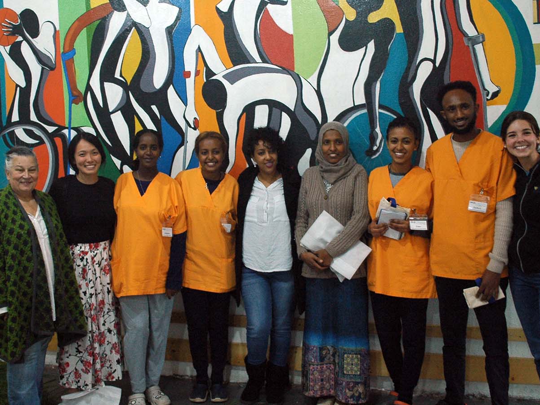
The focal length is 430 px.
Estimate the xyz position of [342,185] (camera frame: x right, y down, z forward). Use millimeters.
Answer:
(447, -106, 2658)

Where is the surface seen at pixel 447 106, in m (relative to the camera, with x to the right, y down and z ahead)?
(1.01, -0.55, 2.45)

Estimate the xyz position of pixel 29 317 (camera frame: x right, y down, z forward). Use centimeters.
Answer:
(-130, 62, 237)

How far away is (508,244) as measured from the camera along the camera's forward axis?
2.25 metres

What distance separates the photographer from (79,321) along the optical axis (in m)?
2.56

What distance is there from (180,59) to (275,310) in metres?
2.01

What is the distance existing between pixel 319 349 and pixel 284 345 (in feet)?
0.79

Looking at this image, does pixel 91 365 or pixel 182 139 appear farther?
pixel 182 139

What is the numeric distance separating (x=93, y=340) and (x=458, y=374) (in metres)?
2.17

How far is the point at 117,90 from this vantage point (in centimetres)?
346

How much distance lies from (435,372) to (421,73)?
2068mm

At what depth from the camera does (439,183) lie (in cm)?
242

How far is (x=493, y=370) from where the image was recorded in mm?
2352

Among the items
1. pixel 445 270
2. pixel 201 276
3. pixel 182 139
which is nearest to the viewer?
pixel 445 270

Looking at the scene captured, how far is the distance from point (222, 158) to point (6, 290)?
1.44 m

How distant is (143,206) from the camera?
272 centimetres

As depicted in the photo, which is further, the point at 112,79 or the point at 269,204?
the point at 112,79

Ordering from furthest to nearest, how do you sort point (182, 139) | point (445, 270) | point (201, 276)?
point (182, 139) → point (201, 276) → point (445, 270)

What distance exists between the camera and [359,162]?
3.10m

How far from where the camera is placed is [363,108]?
306 cm

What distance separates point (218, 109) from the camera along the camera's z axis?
130 inches

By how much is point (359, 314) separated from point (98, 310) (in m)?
1.61

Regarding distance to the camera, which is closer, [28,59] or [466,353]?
[466,353]
